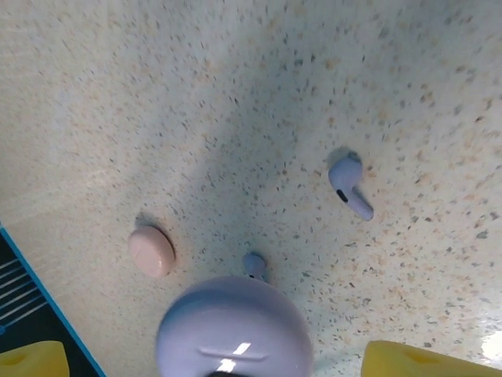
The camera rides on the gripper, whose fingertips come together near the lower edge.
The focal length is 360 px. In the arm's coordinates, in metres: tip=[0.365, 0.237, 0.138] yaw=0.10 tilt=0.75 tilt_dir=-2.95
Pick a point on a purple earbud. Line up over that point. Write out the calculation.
Purple earbud: at (348, 185)
Where the gripper would land: (240, 336)
Gap right in the image: about -0.018 m, ignoring height (the point only appears right of the landing spot because of the viewpoint)
Gap up in the image: about 0.006 m
Image right, in the arm's axes = (cos(yaw), sin(yaw)) = (cos(0.10), sin(0.10)) = (0.995, 0.100)
Image up, in the arm's axes = (-sin(yaw), cos(yaw)) = (-0.100, 0.995)
Move = gap right * image right + gap up * image up = -0.018 * (0.995, 0.100) + 0.006 * (-0.100, 0.995) = (-0.019, 0.004) m
Goal = tip + move = (0.365, 0.237) + (-0.019, 0.004) = (0.346, 0.241) m
Distance to move = sqrt((-0.019)^2 + 0.004^2) = 0.019 m
Already lined up (within 0.02 m)? 0.019 < 0.02, so yes
